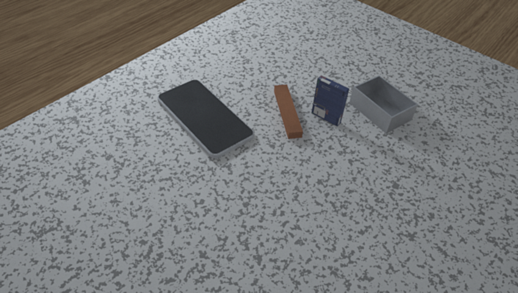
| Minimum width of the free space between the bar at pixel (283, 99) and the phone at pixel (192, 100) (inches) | 1.8 |
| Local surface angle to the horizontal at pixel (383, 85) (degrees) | 90 |
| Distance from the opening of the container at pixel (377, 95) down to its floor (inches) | 1.1 |
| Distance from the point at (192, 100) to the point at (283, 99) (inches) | 5.2 |
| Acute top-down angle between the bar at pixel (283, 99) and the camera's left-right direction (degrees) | 80 |
